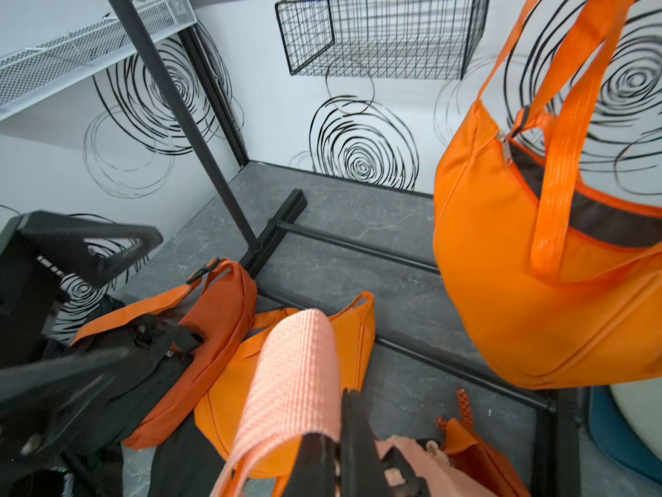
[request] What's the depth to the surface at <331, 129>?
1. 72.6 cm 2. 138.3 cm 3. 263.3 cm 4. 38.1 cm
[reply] 1
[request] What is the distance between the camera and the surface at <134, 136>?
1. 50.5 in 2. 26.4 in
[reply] 2
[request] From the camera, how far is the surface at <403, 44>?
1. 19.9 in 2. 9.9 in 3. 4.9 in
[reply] 1
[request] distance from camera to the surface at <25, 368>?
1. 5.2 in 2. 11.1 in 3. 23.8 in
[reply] 1
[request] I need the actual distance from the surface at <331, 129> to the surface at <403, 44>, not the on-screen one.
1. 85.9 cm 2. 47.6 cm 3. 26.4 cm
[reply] 3
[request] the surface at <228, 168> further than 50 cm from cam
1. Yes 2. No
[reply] 1
